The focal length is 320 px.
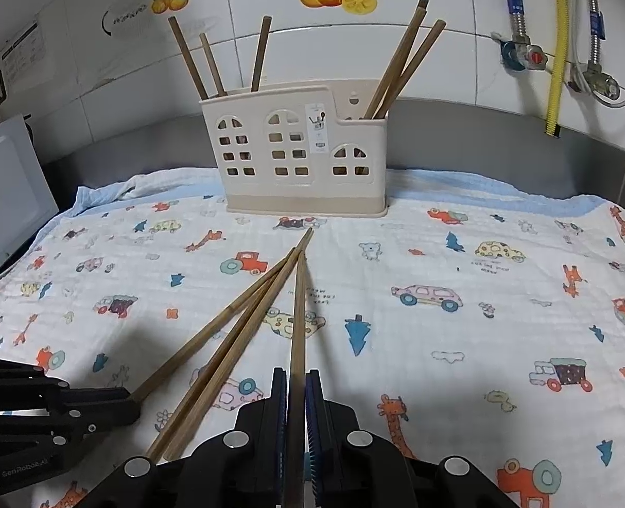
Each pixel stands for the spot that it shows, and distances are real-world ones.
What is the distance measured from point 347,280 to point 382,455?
19.2 centimetres

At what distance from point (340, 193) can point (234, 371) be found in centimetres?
21.4

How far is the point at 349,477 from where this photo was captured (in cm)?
6.3

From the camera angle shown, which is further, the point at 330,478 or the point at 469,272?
the point at 469,272

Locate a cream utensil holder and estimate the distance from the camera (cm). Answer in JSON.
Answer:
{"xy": [303, 155], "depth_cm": 31.6}

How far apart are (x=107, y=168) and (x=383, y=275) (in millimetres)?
528

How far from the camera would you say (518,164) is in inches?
15.06

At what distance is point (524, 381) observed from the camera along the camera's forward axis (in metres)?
0.16

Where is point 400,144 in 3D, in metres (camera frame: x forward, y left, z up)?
(0.409, -0.121, 0.154)

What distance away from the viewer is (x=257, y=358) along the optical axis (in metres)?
0.20

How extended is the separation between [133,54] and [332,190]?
1.368 ft

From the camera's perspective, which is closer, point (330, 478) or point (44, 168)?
point (330, 478)

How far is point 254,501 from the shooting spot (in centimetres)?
5.7

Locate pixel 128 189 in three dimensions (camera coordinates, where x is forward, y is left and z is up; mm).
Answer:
(484, 319, 125)

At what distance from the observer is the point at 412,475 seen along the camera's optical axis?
6.4 cm

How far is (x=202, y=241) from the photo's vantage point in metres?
0.33

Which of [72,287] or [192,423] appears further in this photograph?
[72,287]

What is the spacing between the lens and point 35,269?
338 millimetres
